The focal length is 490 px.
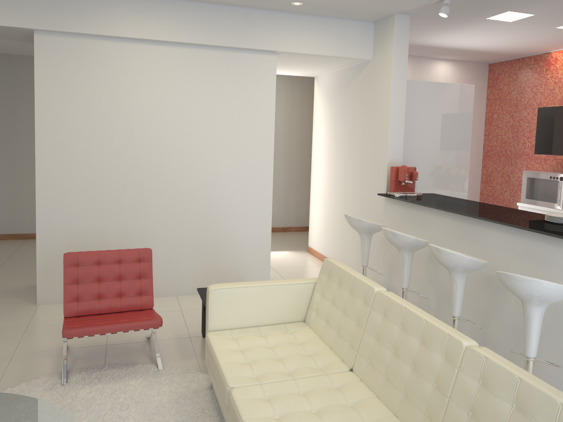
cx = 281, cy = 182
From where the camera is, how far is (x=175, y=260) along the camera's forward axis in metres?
5.39

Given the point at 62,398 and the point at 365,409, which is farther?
the point at 62,398

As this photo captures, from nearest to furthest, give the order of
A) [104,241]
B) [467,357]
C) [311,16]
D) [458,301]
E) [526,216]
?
[467,357]
[458,301]
[526,216]
[104,241]
[311,16]

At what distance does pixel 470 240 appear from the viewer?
13.6ft

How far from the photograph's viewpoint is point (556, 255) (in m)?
3.32

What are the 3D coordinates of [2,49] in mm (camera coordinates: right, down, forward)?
(-3413, -1622, 5953)

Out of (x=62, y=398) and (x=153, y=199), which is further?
(x=153, y=199)

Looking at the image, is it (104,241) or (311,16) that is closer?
(104,241)

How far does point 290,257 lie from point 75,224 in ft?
11.0

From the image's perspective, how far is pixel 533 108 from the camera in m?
7.40

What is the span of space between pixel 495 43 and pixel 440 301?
13.1 ft

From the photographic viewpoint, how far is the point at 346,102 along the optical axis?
6.47 metres

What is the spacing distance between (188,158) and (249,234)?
1.12 m

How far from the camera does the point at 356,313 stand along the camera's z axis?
9.71 feet

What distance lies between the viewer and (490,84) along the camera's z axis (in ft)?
27.1

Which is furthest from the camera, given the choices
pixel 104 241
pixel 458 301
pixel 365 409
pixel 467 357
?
pixel 104 241

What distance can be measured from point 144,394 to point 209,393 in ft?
1.44

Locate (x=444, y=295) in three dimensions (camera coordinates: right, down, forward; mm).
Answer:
(1500, 1046, 4477)

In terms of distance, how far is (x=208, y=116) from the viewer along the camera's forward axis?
536 centimetres

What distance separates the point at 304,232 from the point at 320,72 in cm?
353

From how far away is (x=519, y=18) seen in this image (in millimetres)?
5417

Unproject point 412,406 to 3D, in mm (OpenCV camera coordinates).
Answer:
(613, 1056, 2286)

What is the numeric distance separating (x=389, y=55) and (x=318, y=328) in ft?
10.9
